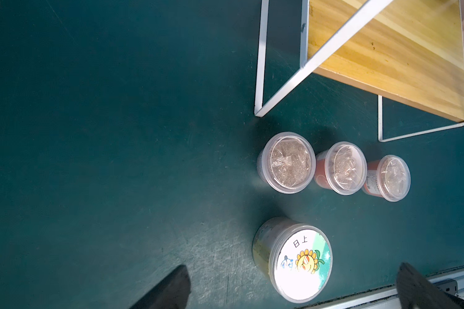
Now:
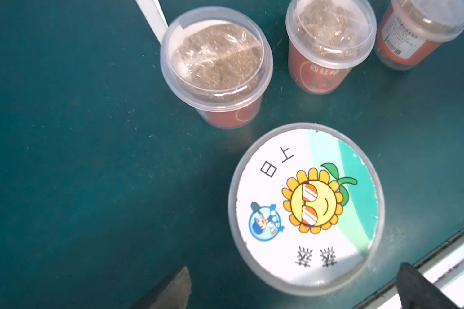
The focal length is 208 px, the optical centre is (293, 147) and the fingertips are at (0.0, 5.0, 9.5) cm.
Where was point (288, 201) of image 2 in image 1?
[297, 260]
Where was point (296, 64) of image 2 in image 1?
[318, 171]
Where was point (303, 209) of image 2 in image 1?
[301, 266]
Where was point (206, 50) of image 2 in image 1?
[288, 159]
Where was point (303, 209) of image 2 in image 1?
[301, 265]
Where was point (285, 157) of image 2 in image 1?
[304, 241]
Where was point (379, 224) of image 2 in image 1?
[324, 284]
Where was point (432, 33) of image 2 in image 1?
[384, 194]
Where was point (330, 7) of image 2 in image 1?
[350, 157]
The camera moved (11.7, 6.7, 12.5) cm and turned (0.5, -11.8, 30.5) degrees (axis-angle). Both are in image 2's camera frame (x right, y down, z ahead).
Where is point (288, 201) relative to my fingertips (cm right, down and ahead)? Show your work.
Same point in image 1: (297, 260)
Lens distortion: small
With the camera's turn undone = (297, 260) rotated by (-0.5, 11.8, -30.5) degrees = (400, 238)
Parallax in x = 400 − 288 = 112 px
Pixels from centre = 400 − 293 = 107 px
Depth = (focal length × move right − pixels from centre × move ahead) / parallax = (208 × 11.7 − 107 × 12.5) / 112 = (2433.6 − 1337.5) / 112 = 1096.1 / 112 = 9.8 cm
Right of the camera ≈ -0.2 cm
Down from the camera ≈ 2.3 cm
Offset = (right, down, depth) − fingertips = (-0.2, 2.3, 9.8) − (0.0, 5.0, 9.5) = (-0.2, -2.7, 0.3) cm
Would closing now pinch that exact spot? no
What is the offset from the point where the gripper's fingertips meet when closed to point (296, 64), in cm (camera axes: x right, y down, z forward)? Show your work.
Same point in image 1: (318, 171)
Lens distortion: small, but non-square pixels can throw off triangulation
Depth ≈ 19.0 cm
Right of the camera ≈ 0.3 cm
Down from the camera ≈ -7.1 cm
Offset = (right, down, depth) − fingertips = (0.3, -7.1, 19.0) − (0.0, 5.0, 9.5) = (0.3, -12.1, 9.5) cm
Would closing now pinch that exact spot? no
